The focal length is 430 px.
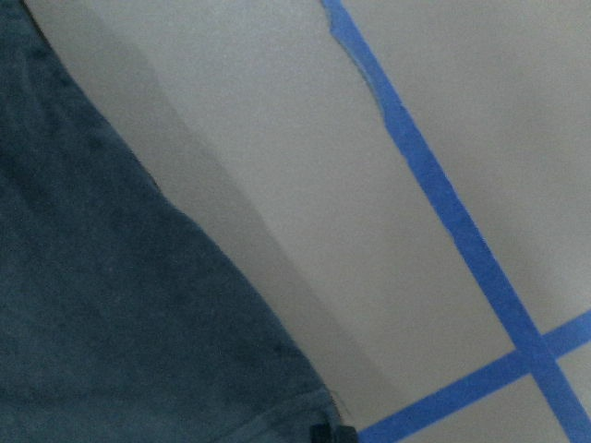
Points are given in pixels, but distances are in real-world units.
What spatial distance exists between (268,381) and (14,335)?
9.9 cm

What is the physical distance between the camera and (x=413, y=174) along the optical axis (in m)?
0.161

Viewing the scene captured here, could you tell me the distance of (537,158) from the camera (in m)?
0.157

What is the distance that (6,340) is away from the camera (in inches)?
6.42

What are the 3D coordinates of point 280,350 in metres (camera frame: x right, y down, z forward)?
(-0.006, 0.049, 0.159)

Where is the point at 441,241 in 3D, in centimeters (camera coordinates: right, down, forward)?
(5.4, 0.8, 16.0)

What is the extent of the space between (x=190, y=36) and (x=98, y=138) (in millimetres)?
54

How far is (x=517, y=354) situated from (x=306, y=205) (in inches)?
3.78

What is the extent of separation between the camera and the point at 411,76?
0.161m

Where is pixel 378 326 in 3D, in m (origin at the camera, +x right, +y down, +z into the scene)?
(0.031, 0.040, 0.162)

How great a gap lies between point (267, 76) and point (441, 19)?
0.069m

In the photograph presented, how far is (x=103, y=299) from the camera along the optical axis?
16.4 cm

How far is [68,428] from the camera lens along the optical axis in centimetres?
16.1

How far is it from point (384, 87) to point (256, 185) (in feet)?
0.203

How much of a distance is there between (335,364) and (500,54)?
5.18 inches

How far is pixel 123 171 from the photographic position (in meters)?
0.165

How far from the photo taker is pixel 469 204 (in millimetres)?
159

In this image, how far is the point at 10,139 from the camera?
0.167 m
